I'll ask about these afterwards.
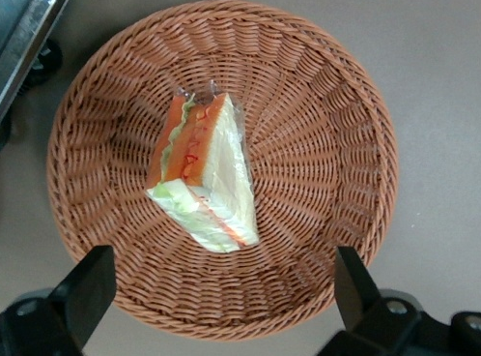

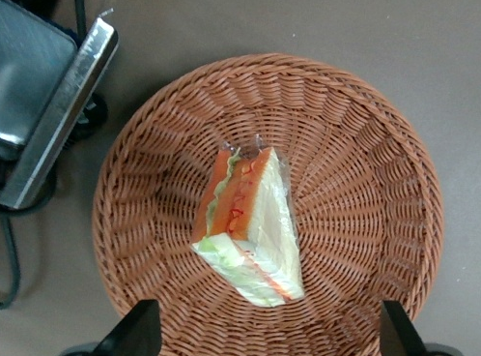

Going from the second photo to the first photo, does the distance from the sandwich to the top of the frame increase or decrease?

Decrease.

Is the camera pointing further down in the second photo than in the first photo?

No.

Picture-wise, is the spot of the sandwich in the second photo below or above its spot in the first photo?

Below.

